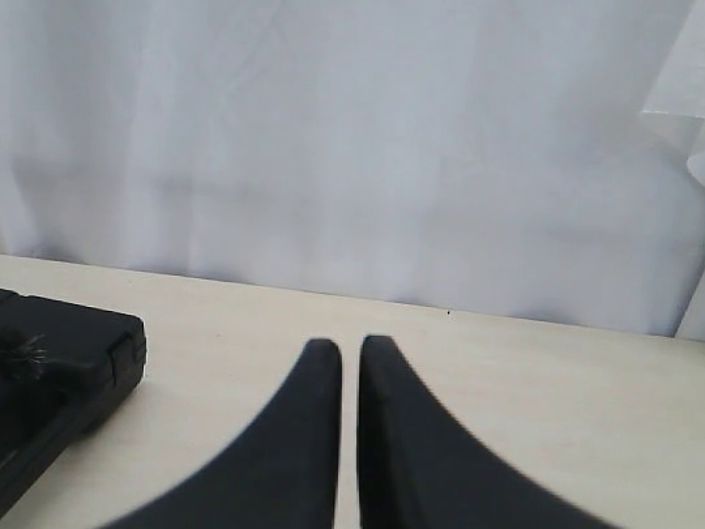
In three-dimensional space, how far apart are the spot at (470, 207) and the point at pixel (4, 392) in cm? Leave out the unit. Answer: 47.3
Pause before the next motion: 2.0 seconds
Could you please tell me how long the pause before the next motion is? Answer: The pause before the next motion is 2.0 seconds.
What's the distance to the point at pixel (4, 392) from the camera position in cm? Leave out the unit. Answer: 40.4
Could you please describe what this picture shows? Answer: A pale, mostly empty tabletop stands in front of a whitish sheet-like backdrop, with a black object at the left edge and the gripper's two dark fingers at the bottom.
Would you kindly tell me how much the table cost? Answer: I'm afraid I can't tell the table's price from a photo.
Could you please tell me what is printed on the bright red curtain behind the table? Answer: The hanging material at the back is whitish rather than bright red, and no print is visible on it.
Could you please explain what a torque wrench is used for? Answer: A torque wrench is used to tighten a bolt or nut to a specific torque.
Quick one: the spot at (163, 293) or the spot at (200, 489), which is farther out from the camera? Answer: spot at (163, 293)
